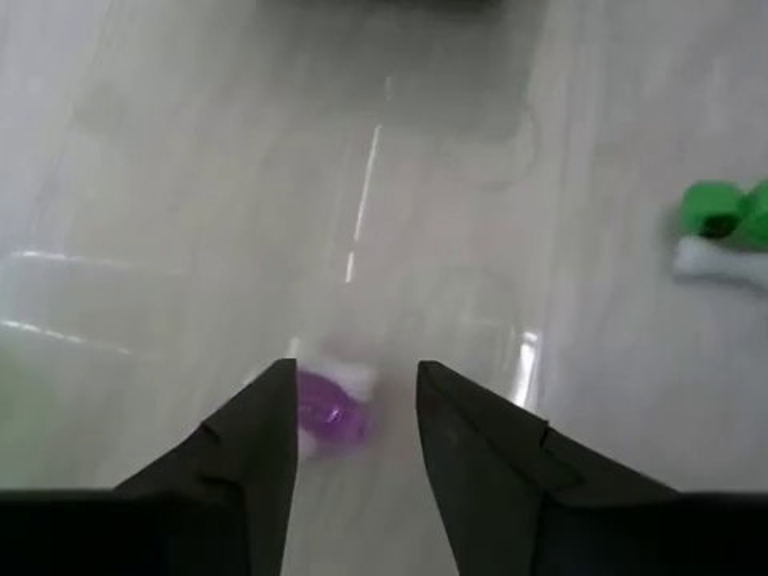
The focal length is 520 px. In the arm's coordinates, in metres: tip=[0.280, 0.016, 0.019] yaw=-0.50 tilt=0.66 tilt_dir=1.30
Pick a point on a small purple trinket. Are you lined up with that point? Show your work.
Small purple trinket: at (338, 415)
Where the gripper would land if it went straight down: (368, 394)
Error right in the image ≈ -0.007 m
Error up in the image ≈ -0.005 m
Image right, in the arm's axes = (cos(yaw), sin(yaw)) = (cos(-0.50), sin(-0.50)) = (0.878, -0.479)
Image up, in the arm's axes = (-sin(yaw), cos(yaw)) = (0.479, 0.878)
Move = error right * image right + error up * image up = -0.007 * (0.878, -0.479) + (-0.005) * (0.479, 0.878) = (-0.009, -0.001) m
Goal = tip + move = (0.280, 0.016) + (-0.009, -0.001) = (0.271, 0.015) m
Distance to move = sqrt((-0.009)^2 + (-0.001)^2) = 0.009 m
Lined up (within 0.02 m)? 0.009 < 0.02, so yes
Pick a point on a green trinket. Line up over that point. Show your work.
Green trinket: at (754, 212)
Where the gripper would land if it went straight down: (368, 394)
Error right in the image ≈ 0.089 m
Error up in the image ≈ 0.038 m
Image right, in the arm's axes = (cos(yaw), sin(yaw)) = (cos(-0.50), sin(-0.50)) = (0.878, -0.479)
Image up, in the arm's axes = (-sin(yaw), cos(yaw)) = (0.479, 0.878)
Move = error right * image right + error up * image up = 0.089 * (0.878, -0.479) + 0.038 * (0.479, 0.878) = (0.096, -0.009) m
Goal = tip + move = (0.280, 0.016) + (0.096, -0.009) = (0.376, 0.007) m
Distance to move = sqrt(0.096^2 + (-0.009)^2) = 0.096 m
Lined up already (within 0.02 m)? 0.096 >= 0.02, so no
